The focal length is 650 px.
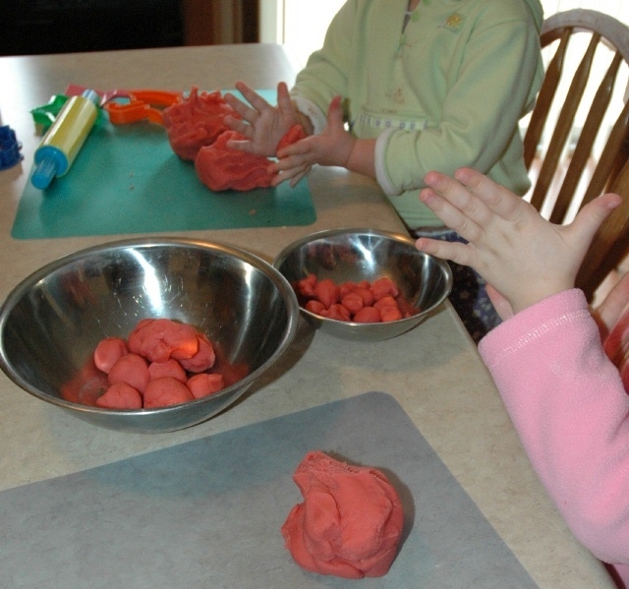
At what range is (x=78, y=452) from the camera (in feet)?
1.98

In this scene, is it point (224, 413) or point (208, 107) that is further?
point (208, 107)

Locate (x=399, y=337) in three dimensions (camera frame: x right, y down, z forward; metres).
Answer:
(0.10, 0.05, 0.76)

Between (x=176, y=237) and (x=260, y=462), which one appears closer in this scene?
(x=260, y=462)

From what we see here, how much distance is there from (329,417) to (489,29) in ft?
2.26

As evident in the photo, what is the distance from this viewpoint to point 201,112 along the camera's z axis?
3.78 feet

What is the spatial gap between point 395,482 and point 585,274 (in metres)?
0.61

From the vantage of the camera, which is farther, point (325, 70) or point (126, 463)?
point (325, 70)

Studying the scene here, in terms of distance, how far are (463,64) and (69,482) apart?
84 cm

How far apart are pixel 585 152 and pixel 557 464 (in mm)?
730

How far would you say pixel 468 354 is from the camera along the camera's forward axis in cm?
73

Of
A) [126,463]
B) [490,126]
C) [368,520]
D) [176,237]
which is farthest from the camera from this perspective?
[490,126]

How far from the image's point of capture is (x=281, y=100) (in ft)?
3.53

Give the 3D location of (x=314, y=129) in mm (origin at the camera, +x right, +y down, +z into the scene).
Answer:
(-1, -314, 1233)

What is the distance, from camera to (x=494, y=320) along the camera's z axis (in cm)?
119

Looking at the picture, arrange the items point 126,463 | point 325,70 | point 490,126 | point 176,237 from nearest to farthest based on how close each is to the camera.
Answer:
point 126,463, point 176,237, point 490,126, point 325,70

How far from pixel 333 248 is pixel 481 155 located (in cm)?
36

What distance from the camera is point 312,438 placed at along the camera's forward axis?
62 cm

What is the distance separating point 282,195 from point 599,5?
6.20 feet

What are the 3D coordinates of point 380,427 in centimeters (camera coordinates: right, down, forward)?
(7, 13, 64)

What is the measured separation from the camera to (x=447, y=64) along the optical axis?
1.10 metres

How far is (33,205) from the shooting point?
99 centimetres

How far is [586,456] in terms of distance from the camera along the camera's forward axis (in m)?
0.57
